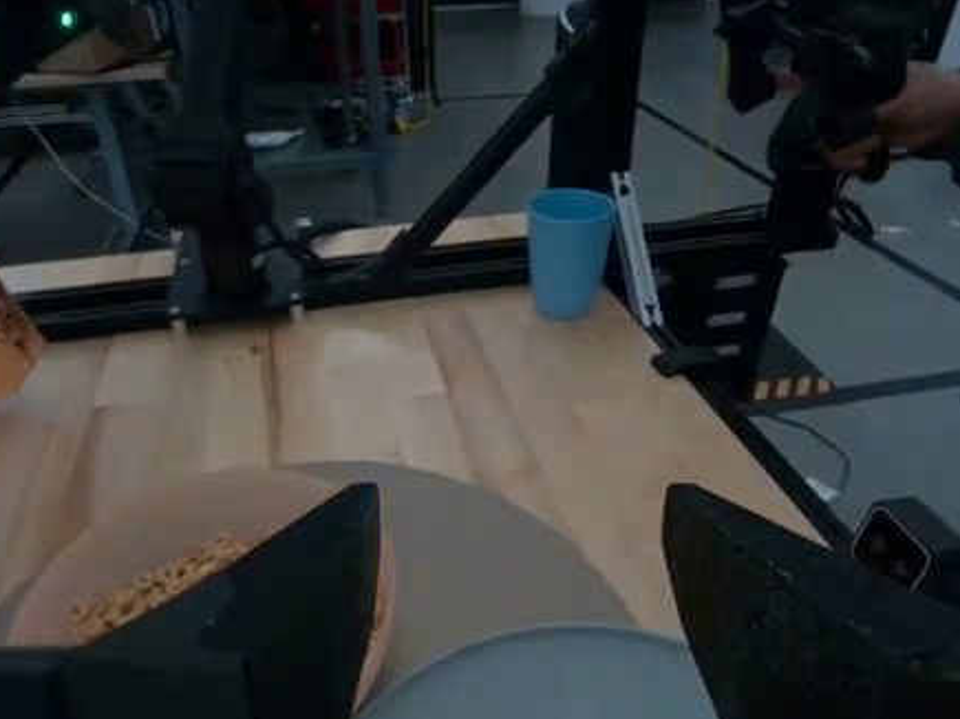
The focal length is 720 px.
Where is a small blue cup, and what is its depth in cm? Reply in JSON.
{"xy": [570, 212], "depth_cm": 66.2}
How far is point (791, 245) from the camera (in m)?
0.786
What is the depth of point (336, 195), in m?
3.232
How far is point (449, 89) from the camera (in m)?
4.361
